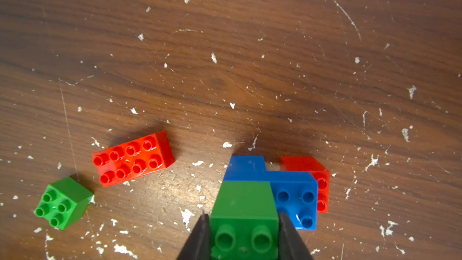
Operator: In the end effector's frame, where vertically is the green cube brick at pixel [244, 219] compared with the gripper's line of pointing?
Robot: A correction of 2.0 cm up.
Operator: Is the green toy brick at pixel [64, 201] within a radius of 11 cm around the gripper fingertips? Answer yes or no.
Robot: no
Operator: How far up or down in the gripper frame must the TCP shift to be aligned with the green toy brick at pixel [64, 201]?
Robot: Move 4.7 cm down.
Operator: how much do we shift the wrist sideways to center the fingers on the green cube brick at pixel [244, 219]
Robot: Just about 0.2 cm to the right.
